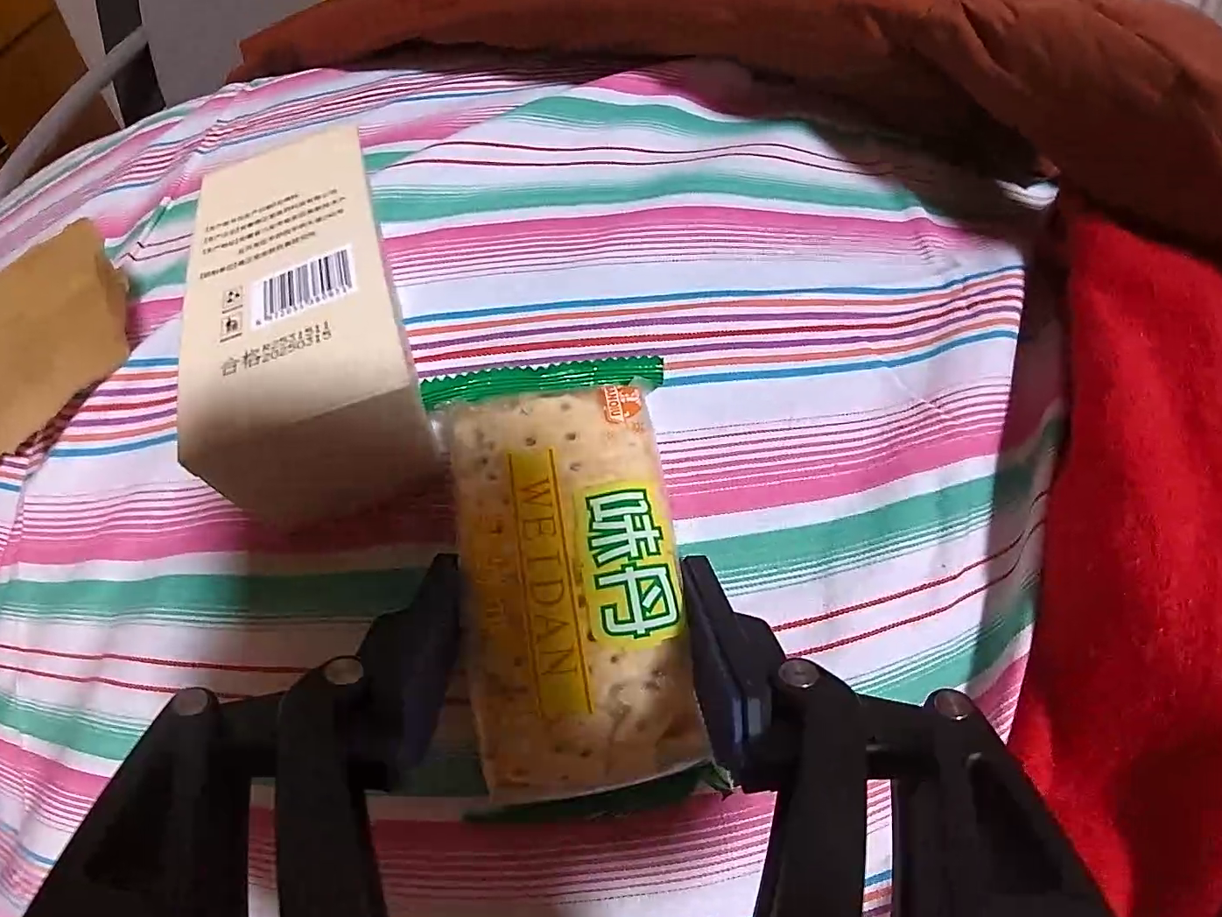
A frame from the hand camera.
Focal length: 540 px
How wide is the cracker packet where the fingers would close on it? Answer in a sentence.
The cracker packet is roughly 4.3 cm across.
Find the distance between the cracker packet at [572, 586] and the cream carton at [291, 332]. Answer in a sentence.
distance from the cracker packet to the cream carton is roughly 7.5 cm
